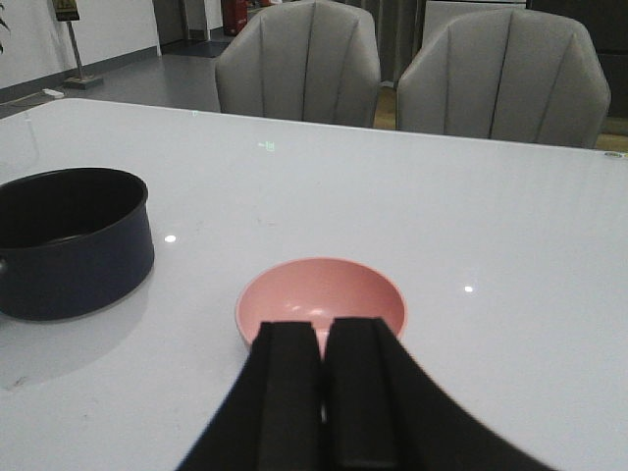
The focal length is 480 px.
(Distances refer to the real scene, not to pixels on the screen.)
| distance between the point at (271, 101) and the point at (457, 356) | 116.3 cm |
| closer: the point at (599, 84) or the point at (356, 440) | the point at (356, 440) |
| distance from camera to the point at (403, 313) | 36.5 cm |
| nearest to cam (the point at (447, 343)|the point at (271, 101)) | the point at (447, 343) |
| nearest pick (the point at (521, 127), the point at (457, 356)) | the point at (457, 356) |
